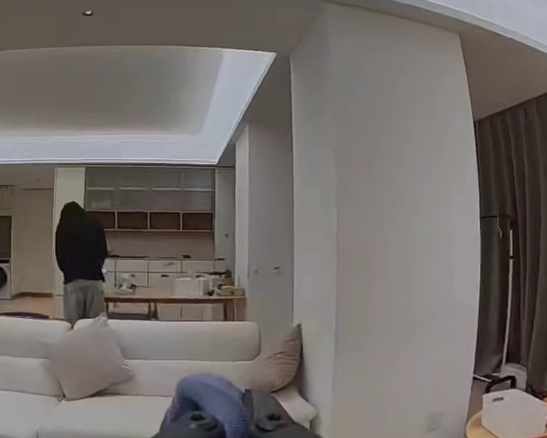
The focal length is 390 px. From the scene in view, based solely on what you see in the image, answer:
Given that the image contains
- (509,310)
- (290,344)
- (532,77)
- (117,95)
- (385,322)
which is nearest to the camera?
(385,322)

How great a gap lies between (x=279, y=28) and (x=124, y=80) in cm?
187.2

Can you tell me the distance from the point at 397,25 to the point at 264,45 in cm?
76.7

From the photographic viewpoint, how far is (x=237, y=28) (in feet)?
6.39

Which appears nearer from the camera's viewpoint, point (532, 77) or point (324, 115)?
point (324, 115)

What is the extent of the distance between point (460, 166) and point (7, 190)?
6207 mm

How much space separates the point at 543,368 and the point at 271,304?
249.3cm

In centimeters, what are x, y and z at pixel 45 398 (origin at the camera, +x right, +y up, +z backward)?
(-127.2, -102.2, -182.1)

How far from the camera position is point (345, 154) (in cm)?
166.7

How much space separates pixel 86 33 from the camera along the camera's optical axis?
1.83m

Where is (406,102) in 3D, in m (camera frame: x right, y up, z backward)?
(0.637, 0.546, -1.761)

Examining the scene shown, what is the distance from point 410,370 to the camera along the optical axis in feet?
5.54

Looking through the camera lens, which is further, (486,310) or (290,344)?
(486,310)

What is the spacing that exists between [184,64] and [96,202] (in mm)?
2839

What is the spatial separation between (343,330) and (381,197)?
595mm

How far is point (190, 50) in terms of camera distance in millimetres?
2807

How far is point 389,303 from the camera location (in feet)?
5.50

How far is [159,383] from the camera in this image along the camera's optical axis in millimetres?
2041

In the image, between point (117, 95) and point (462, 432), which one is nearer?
point (462, 432)

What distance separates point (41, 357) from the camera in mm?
1958

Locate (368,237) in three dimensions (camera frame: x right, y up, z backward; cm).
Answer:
(41.1, -7.7, -166.9)

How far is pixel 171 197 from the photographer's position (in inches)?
207.08

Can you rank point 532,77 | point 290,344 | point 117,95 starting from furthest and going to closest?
point 117,95 → point 532,77 → point 290,344
